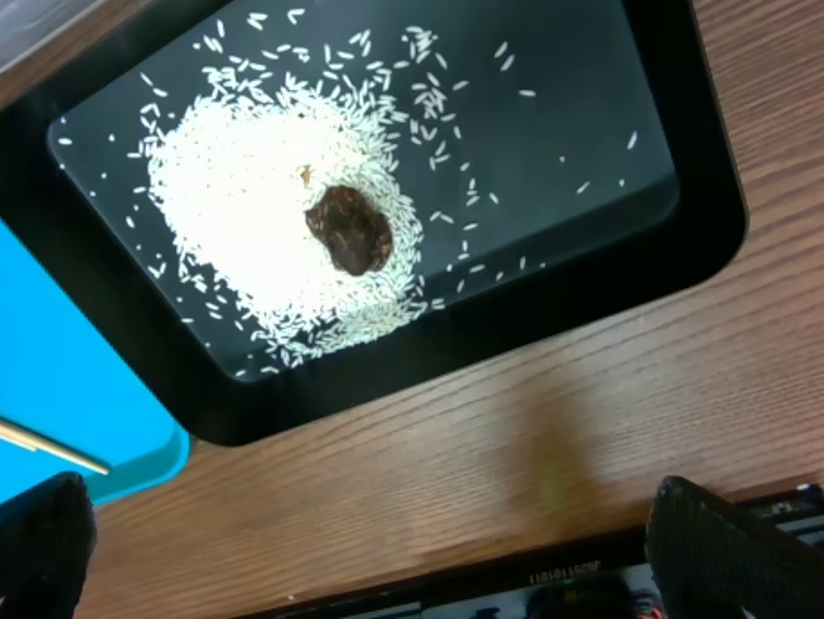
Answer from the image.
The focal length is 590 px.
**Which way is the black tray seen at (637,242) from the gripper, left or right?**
right

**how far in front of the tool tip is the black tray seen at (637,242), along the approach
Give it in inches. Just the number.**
6.9

